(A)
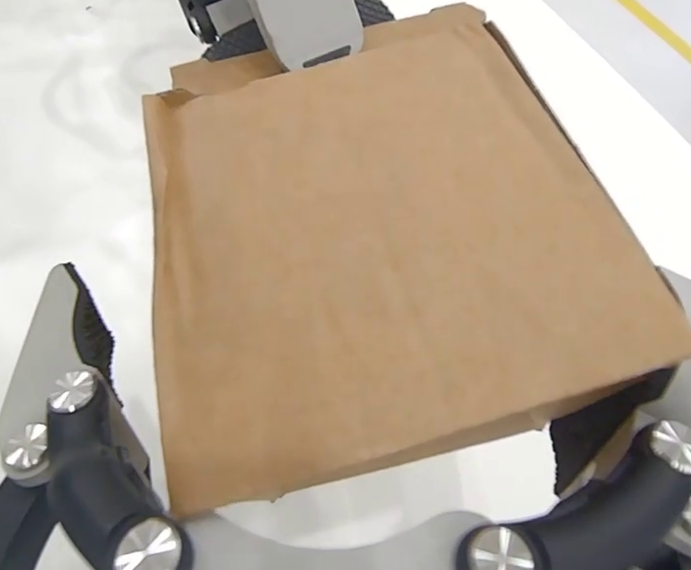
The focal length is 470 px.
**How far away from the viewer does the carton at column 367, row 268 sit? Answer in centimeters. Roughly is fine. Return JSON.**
{"result_cm": 8}

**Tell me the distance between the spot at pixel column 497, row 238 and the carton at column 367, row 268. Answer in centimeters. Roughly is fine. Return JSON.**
{"result_cm": 2}

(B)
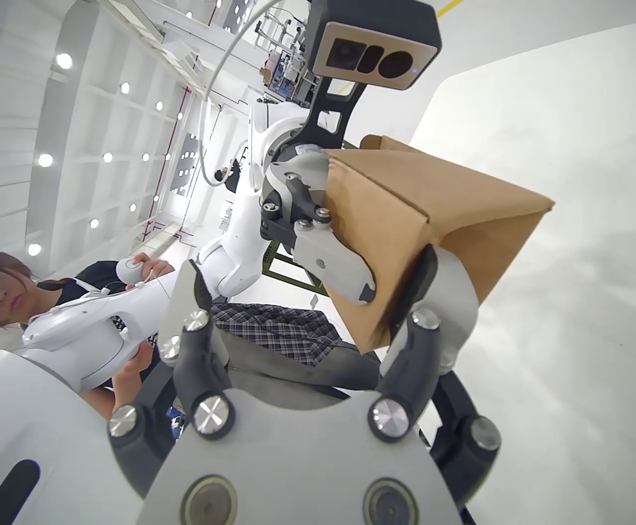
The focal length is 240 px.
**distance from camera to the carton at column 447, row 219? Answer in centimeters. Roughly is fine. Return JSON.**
{"result_cm": 8}

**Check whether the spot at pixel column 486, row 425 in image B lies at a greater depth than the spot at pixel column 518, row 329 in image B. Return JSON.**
{"result": false}

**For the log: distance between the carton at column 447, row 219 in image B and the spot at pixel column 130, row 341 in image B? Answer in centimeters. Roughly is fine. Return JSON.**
{"result_cm": 49}

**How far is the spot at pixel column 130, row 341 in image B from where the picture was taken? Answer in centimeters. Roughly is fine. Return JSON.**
{"result_cm": 39}

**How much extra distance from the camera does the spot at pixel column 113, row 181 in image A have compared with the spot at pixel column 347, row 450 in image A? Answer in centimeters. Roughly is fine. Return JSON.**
{"result_cm": 18}

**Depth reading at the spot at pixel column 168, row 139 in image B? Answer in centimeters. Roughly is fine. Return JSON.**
{"result_cm": 606}

